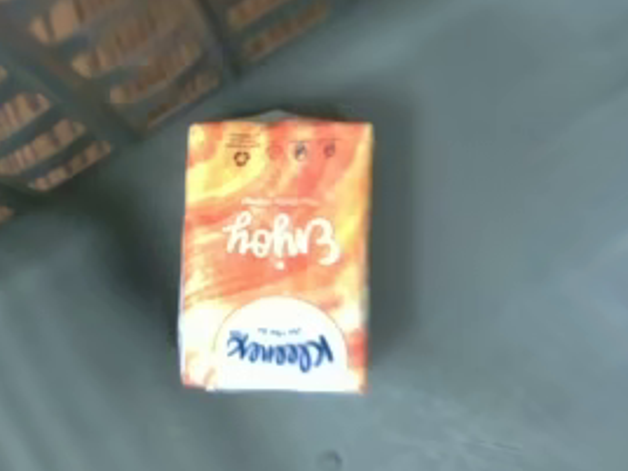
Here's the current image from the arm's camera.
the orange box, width 50 millimetres
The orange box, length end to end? 73 millimetres
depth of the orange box 209 millimetres
